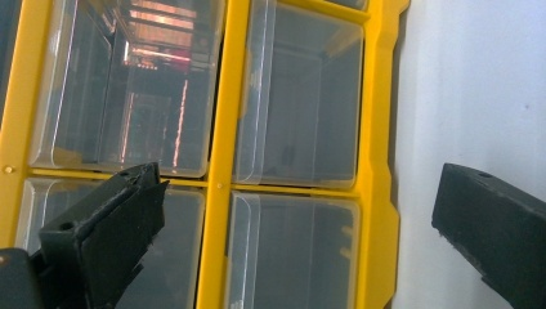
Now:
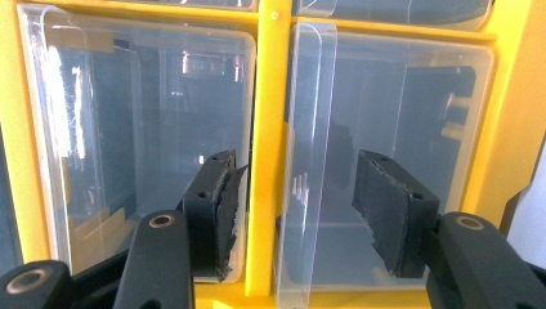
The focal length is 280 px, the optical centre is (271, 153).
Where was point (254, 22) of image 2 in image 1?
[206, 182]
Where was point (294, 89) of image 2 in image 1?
[233, 231]
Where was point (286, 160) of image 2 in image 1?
[226, 283]
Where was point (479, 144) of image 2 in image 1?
[362, 262]
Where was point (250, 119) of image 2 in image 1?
[199, 249]
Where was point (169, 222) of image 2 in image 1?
on the gripper
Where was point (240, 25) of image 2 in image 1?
[196, 182]
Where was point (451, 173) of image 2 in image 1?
[347, 284]
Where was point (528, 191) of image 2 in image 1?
[397, 295]
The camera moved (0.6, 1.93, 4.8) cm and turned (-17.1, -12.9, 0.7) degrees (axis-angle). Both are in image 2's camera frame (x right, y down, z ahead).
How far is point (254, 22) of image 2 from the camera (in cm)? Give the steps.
Same point in image 1: (206, 182)
Lens distortion: small
Corrected for the turn = (206, 182) rotated by (17.1, 12.9, -0.7) degrees = (270, 98)
Parallax in y = 98 - 22 = 76 px
Pixels from centre = 98 - 153 = -55 px
Depth = (focal length · move down - pixels from centre · move ahead) / parallax = (280 · 1.93 - (-55) · 4.8) / 76 = (540.4 - (-264)) / 76 = 804.4 / 76 = 10.6 cm
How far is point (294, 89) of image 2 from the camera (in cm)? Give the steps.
Same point in image 1: (233, 231)
Lens distortion: small
Corrected for the turn = (233, 231) rotated by (17.1, 12.9, -0.7) degrees = (297, 145)
Parallax in y = 145 - 89 = 56 px
Pixels from centre = 145 - 153 = -8 px
Depth = (focal length · move down - pixels from centre · move ahead) / parallax = (280 · 1.93 - (-8) · 4.8) / 56 = (540.4 - (-38.4)) / 56 = 578.8 / 56 = 10.3 cm
